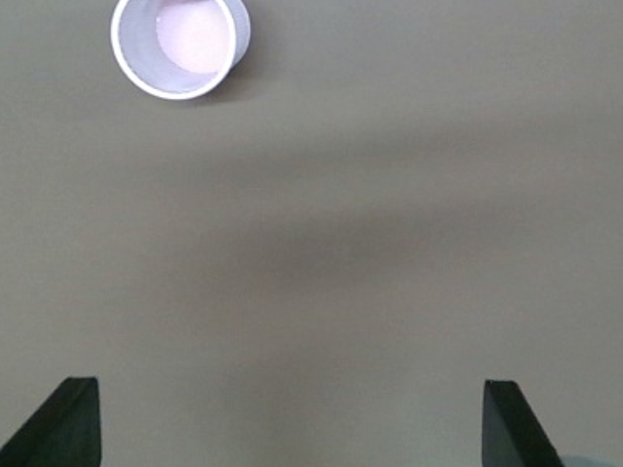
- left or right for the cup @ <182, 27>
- The answer is left.
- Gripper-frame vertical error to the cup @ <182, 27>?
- Move 130 millimeters up.
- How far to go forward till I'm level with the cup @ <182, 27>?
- 400 millimeters from the fingertips.
